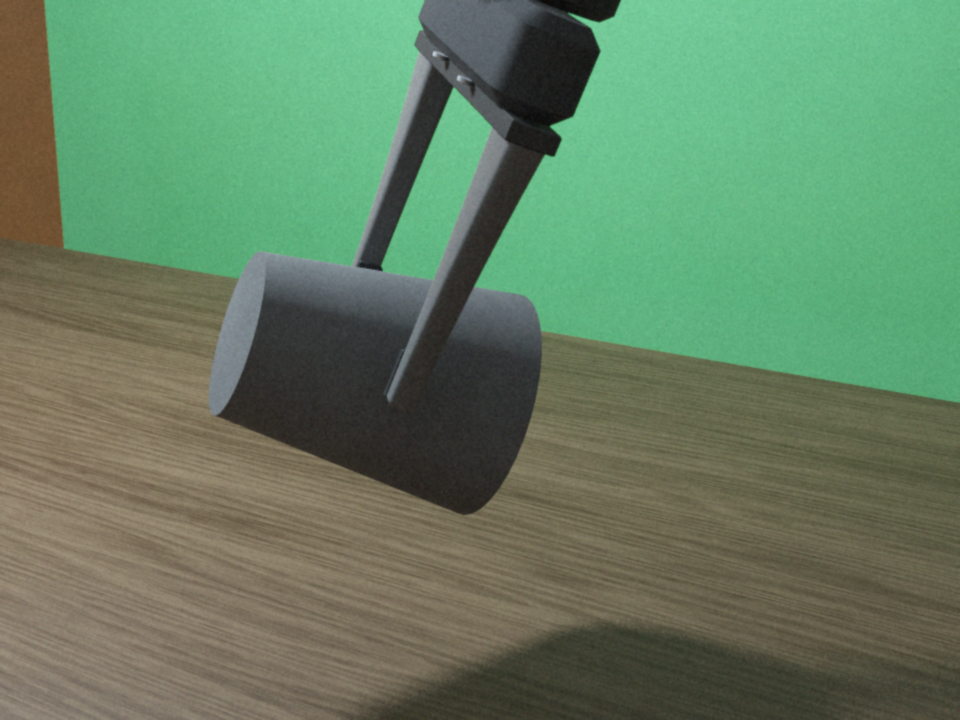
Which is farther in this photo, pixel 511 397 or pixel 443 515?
pixel 443 515

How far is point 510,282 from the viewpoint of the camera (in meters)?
1.024

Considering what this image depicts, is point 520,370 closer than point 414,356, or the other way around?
point 414,356

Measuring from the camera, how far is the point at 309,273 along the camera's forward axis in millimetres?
437

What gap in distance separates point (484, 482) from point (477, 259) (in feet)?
0.273

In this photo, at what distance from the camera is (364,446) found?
0.440 m

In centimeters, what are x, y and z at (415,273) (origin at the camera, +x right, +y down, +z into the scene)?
(-4.8, -6.4, 106.8)

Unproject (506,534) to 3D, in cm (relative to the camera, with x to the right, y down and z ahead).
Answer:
(1.1, 7.1, 58.8)

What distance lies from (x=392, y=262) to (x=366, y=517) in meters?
0.494

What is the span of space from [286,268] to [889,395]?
433mm

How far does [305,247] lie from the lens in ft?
3.678

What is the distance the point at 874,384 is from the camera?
89.4 cm

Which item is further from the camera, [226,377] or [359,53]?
[359,53]

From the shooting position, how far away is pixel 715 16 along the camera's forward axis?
2.932 ft

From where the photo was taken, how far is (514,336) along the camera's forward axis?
44.7 centimetres

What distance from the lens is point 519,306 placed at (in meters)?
0.459

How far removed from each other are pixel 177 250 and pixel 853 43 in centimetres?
59.2
